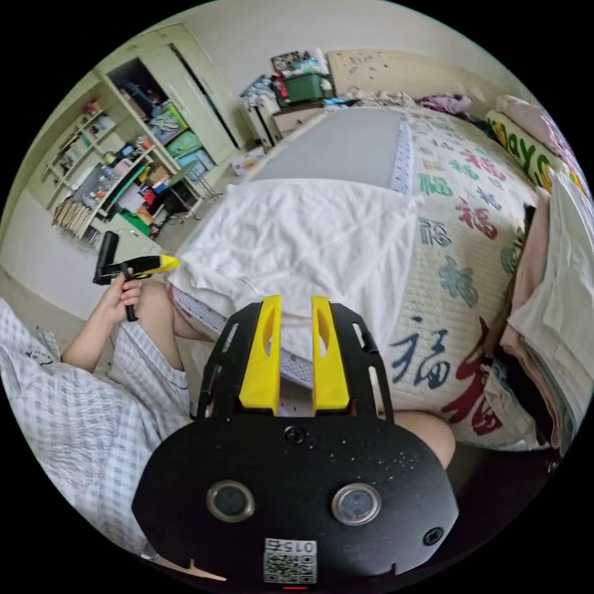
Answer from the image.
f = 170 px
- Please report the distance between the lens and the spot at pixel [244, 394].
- About 2.5 in
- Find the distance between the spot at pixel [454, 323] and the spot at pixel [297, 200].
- About 17.0 in
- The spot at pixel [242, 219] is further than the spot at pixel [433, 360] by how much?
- About 7.6 in
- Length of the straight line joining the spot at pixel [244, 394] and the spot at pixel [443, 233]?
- About 18.3 in
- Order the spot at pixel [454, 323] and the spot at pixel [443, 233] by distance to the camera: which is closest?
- The spot at pixel [454, 323]
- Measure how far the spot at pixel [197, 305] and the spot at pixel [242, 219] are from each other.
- About 10.3 in
